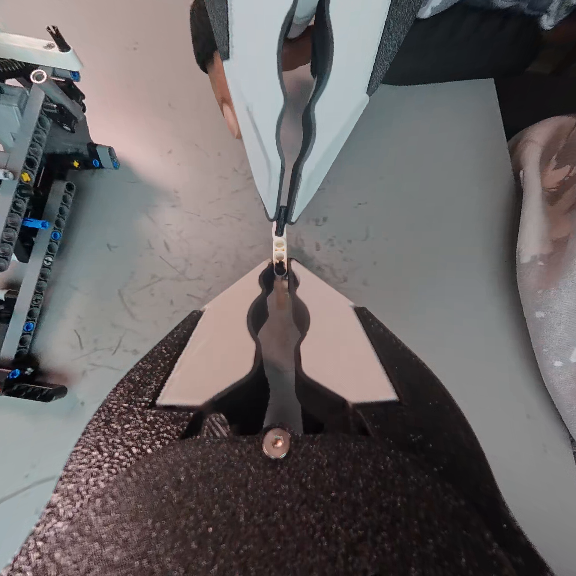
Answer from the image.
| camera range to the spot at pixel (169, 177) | 7.1 in |
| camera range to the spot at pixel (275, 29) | 3.6 in |
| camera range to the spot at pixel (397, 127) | 7.9 in |
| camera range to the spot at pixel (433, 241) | 6.9 in |
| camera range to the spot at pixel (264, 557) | 1.5 in |
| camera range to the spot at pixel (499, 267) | 6.8 in |
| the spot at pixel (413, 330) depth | 6.3 in |
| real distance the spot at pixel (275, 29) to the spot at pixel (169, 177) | 4.8 in |
